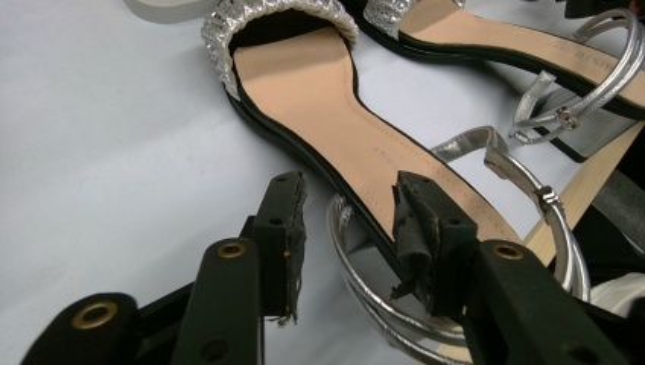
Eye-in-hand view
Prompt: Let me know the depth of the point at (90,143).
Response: 16.2 centimetres

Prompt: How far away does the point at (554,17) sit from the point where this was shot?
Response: 35.4 centimetres

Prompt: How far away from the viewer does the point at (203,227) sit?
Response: 15.4 centimetres

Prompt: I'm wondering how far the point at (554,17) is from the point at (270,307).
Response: 43.5 centimetres

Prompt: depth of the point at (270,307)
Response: 7.8 centimetres

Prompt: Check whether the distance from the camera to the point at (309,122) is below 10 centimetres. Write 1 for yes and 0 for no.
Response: 0

